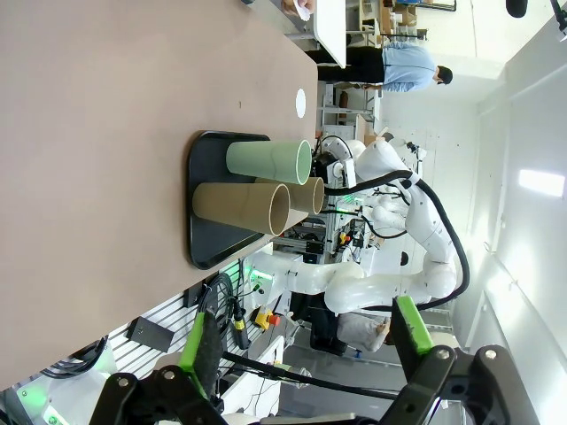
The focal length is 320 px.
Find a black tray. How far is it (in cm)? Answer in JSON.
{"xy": [213, 241], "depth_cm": 64.1}
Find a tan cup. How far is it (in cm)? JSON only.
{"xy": [254, 207], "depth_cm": 50.0}
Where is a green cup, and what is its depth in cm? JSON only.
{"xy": [282, 161], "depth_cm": 58.4}
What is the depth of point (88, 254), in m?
0.36
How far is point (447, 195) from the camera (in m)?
4.59
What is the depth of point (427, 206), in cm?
84.3
